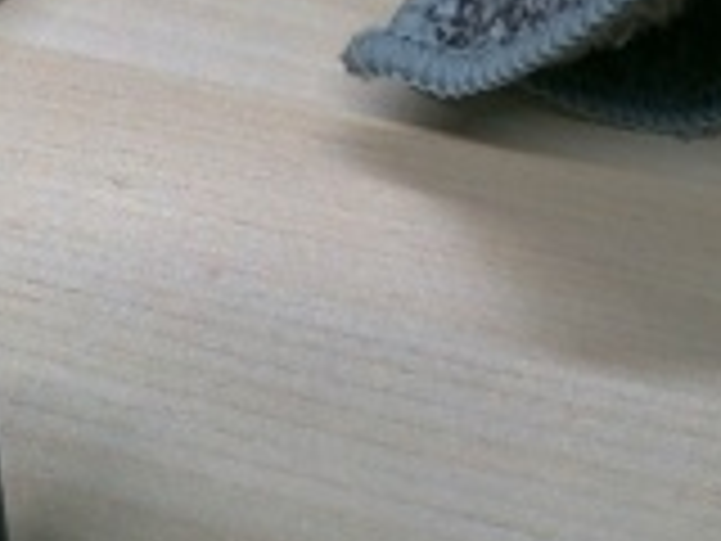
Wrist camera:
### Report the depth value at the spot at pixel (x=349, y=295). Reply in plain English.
It's roughly 11.1cm from the lens.

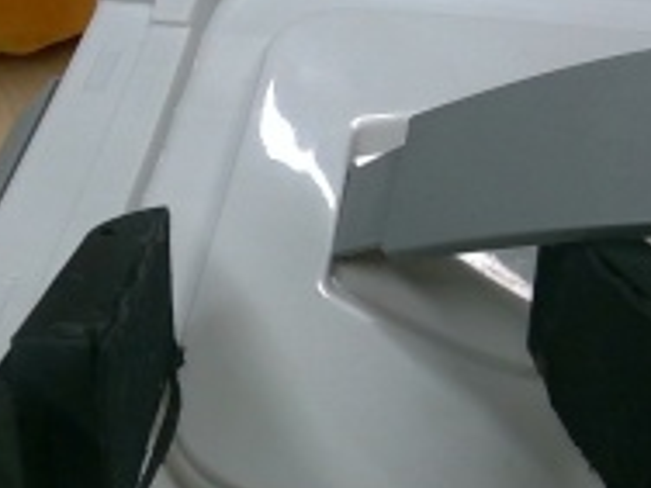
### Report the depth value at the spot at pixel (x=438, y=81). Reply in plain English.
It's roughly 17.7cm from the lens.

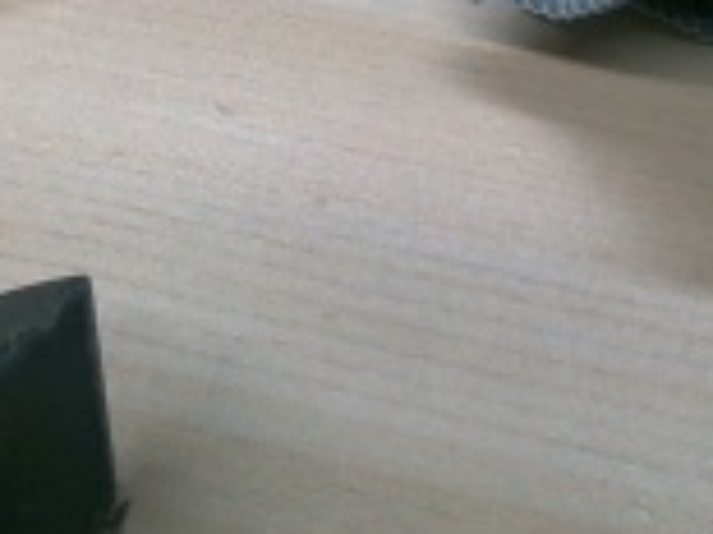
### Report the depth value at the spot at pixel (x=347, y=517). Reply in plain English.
It's roughly 9.7cm from the lens.

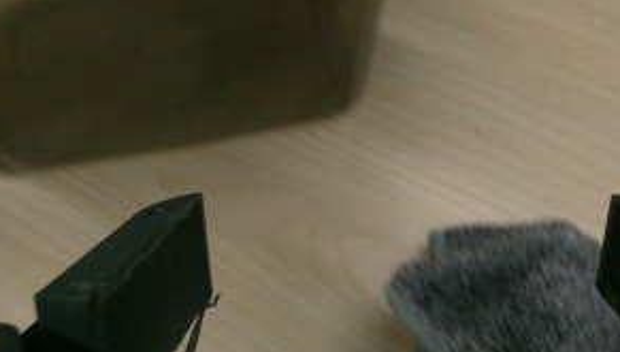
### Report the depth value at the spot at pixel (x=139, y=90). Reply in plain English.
It's roughly 18.9cm from the lens.

